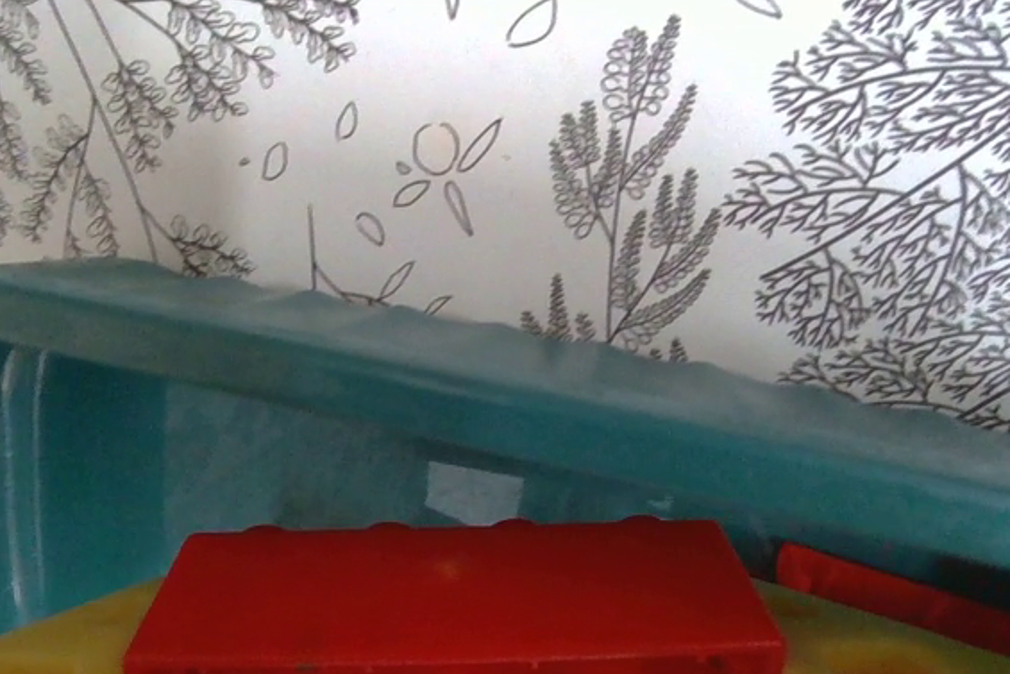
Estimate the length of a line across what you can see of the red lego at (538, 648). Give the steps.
True size ≈ 6.2 cm
Edges: (131, 648), (783, 648)
Size in pixels = 783 - 131 = 652 px
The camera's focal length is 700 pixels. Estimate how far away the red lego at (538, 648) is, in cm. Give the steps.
Distance = focal length · true size / size in pixels = 700 · 6.2 / 652 = 6.7 cm
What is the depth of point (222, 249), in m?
0.129
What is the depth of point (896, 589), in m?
0.109
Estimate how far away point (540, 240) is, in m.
0.114
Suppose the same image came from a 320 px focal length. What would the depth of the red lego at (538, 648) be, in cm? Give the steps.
Distance = focal length · true size / size in pixels = 320 · 6.2 / 652 = 3.0 cm
